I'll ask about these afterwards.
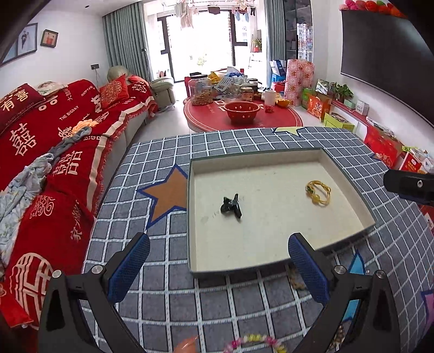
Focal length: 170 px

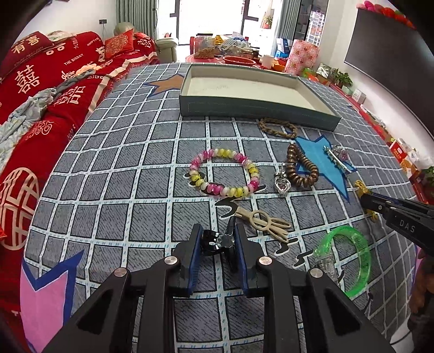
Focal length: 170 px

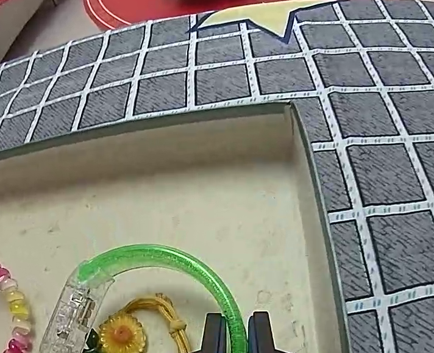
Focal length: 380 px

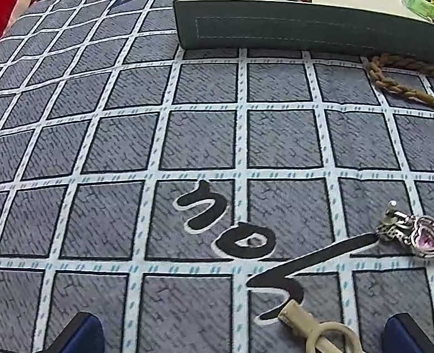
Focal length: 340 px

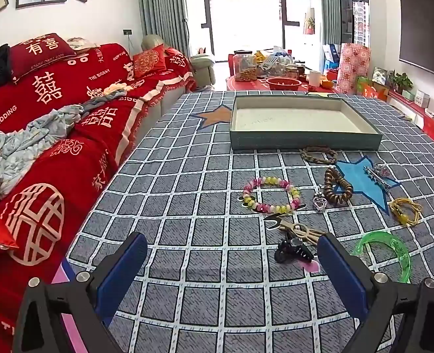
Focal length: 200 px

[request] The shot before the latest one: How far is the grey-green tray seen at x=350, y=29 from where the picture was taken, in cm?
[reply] 18.3
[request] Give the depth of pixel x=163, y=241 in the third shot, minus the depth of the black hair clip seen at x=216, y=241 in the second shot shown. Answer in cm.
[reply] 5.2
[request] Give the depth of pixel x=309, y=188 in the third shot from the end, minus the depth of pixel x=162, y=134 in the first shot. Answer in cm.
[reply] -156.5
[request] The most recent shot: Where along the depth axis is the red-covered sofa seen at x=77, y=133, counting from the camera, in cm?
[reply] 83.7
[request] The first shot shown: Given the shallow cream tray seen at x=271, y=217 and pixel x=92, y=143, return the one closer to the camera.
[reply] shallow cream tray seen at x=271, y=217
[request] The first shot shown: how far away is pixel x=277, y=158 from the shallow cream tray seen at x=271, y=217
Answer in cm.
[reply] 13.9
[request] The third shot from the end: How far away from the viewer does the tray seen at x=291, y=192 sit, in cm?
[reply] 17.3
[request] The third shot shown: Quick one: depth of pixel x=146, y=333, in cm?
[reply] 14.0
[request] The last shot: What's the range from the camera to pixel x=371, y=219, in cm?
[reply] 19.1
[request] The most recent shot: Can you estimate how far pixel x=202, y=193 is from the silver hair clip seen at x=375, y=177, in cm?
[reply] 26.2
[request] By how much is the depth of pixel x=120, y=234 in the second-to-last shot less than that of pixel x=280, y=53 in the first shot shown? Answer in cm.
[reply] 220.9
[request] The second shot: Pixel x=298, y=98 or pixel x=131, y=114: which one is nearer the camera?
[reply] pixel x=131, y=114
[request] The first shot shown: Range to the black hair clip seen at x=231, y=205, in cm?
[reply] 24.5
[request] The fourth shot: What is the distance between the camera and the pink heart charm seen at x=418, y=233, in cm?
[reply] 11.9
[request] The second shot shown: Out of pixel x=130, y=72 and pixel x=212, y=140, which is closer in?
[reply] pixel x=212, y=140
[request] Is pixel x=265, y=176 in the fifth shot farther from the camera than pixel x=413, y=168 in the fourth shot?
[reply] Yes.
